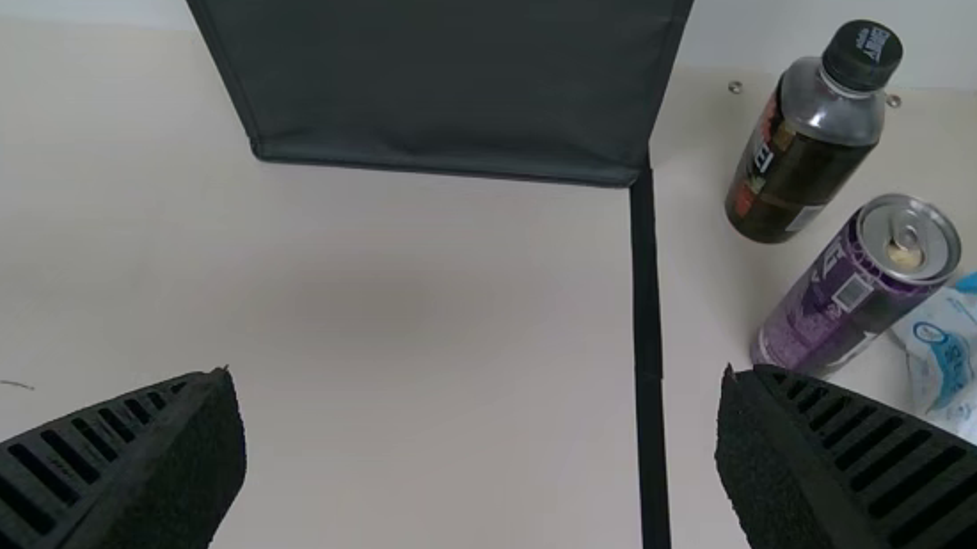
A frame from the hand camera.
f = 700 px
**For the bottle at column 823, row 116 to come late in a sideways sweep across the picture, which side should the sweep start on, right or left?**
left

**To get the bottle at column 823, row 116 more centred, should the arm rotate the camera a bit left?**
no

